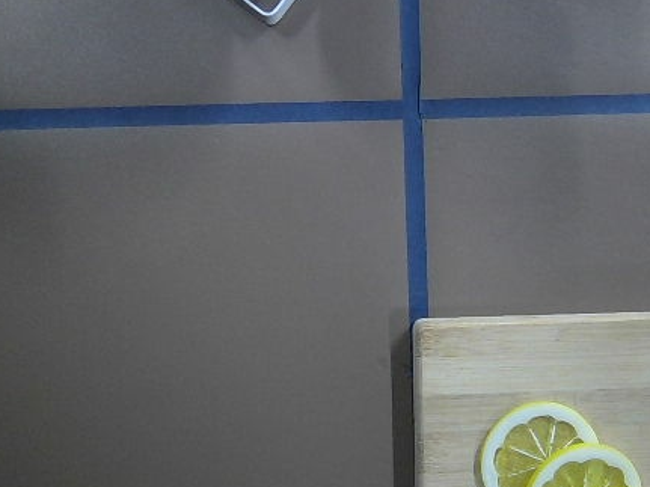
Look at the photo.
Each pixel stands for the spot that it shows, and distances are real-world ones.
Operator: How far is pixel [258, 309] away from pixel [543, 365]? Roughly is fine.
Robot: 143 millimeters
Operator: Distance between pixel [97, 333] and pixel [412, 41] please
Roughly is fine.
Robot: 213 millimeters
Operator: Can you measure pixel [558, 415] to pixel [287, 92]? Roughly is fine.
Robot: 206 millimeters
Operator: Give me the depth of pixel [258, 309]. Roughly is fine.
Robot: 351 millimeters
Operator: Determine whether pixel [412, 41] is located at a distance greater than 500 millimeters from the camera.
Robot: no
